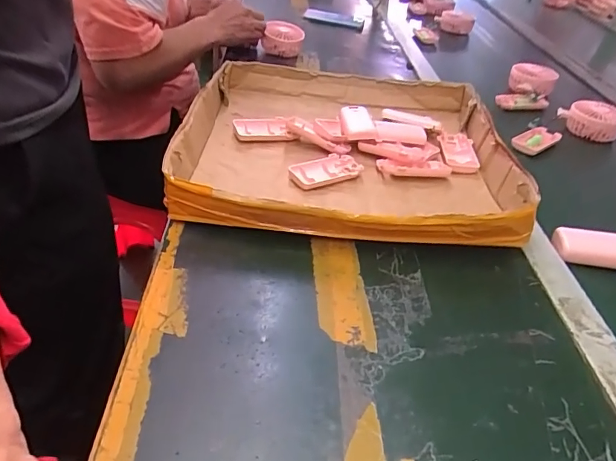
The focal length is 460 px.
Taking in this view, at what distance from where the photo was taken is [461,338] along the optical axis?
1.350 feet

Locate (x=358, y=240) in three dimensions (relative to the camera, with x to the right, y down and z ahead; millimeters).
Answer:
(54, 11, 485)

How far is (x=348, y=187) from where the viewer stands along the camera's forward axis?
1.871 feet

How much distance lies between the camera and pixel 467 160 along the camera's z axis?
2.064 feet

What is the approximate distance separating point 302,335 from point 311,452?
0.098 meters

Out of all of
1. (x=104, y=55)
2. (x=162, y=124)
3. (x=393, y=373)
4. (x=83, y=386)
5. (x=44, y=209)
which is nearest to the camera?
(x=393, y=373)

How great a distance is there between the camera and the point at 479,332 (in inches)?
16.52

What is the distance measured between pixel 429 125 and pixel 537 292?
0.297 m

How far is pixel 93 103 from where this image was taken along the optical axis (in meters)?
0.759

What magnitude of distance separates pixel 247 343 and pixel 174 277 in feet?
0.323

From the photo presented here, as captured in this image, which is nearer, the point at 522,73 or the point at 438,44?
the point at 522,73

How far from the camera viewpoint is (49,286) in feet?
1.589

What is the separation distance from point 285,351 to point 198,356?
0.071m

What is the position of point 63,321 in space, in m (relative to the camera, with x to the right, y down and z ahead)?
(-0.270, 0.100, 0.504)

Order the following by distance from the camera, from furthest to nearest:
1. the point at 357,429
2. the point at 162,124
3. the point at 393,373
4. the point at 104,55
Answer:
the point at 162,124 → the point at 104,55 → the point at 393,373 → the point at 357,429

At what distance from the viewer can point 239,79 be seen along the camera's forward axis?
0.683 meters

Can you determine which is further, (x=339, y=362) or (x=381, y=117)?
(x=381, y=117)

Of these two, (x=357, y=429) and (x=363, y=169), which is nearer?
(x=357, y=429)

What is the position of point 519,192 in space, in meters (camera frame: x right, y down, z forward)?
(0.237, -0.042, 0.512)

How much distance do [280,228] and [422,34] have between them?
2.621ft

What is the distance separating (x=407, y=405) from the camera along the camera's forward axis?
0.356m

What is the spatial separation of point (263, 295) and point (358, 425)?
14.3 cm

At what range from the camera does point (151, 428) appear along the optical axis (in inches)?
12.63
